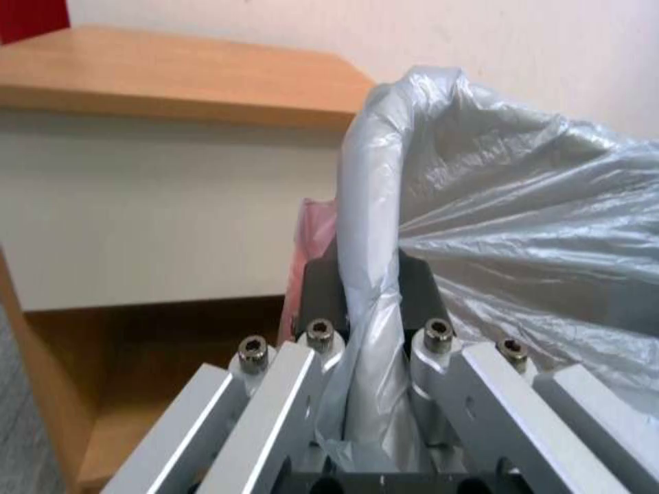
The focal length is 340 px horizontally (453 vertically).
the spot at (284, 186) camera depth - 32 cm
the spot at (395, 167) camera distance - 11 cm
farther object (the spot at (64, 42) | the spot at (309, 134)) - The spot at (64, 42)
the spot at (284, 186) distance from the spot at (96, 256) - 18 cm
farther target (the spot at (452, 22), the spot at (14, 94)) - The spot at (452, 22)
camera depth of the spot at (96, 256) - 30 cm
